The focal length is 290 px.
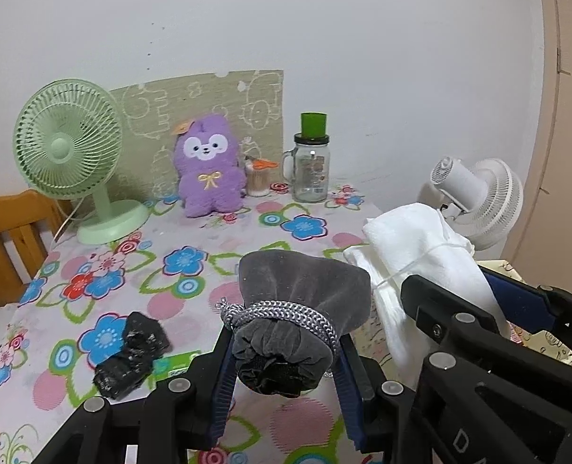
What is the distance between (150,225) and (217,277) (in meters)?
0.246

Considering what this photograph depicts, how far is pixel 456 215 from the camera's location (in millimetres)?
743

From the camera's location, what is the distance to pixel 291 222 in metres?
0.554

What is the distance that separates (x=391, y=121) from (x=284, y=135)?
30.7 centimetres

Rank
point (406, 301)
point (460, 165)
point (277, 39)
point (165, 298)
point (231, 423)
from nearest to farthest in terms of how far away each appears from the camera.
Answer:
1. point (406, 301)
2. point (231, 423)
3. point (165, 298)
4. point (277, 39)
5. point (460, 165)

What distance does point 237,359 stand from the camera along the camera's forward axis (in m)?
0.094

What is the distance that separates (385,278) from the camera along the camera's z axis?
130mm

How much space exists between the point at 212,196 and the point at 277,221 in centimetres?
14.2

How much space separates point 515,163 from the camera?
3.012ft

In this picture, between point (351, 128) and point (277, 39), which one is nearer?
point (277, 39)

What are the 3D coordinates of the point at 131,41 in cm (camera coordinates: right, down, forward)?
(-34.1, -43.8, 48.1)

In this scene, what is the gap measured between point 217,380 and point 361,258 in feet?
0.300

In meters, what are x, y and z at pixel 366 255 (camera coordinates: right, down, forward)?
(0.040, 0.011, 0.140)

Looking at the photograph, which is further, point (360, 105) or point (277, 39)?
point (360, 105)

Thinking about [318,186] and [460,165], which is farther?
[460,165]

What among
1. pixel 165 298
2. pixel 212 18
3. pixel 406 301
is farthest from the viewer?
pixel 212 18

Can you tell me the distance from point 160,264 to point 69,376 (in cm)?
23.4

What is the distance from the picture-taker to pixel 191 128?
0.590m

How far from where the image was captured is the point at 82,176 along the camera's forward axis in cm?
40.1

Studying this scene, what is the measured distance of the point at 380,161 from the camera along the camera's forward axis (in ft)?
2.595

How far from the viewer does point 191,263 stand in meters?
0.440

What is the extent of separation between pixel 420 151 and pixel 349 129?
25.7cm

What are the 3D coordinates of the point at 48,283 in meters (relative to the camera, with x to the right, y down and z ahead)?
(-0.429, 0.082, 0.389)
